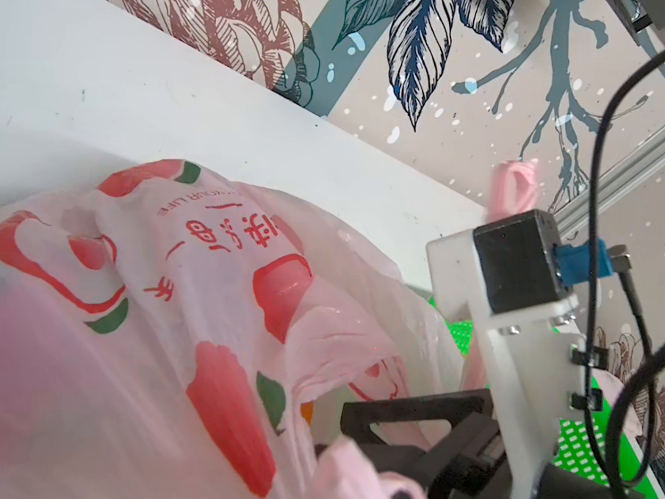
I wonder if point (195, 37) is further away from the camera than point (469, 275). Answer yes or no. Yes.
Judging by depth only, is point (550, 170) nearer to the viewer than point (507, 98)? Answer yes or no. No.
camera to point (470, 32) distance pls Roughly 64.8 cm.
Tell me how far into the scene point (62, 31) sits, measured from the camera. Roughly 44.9 cm.
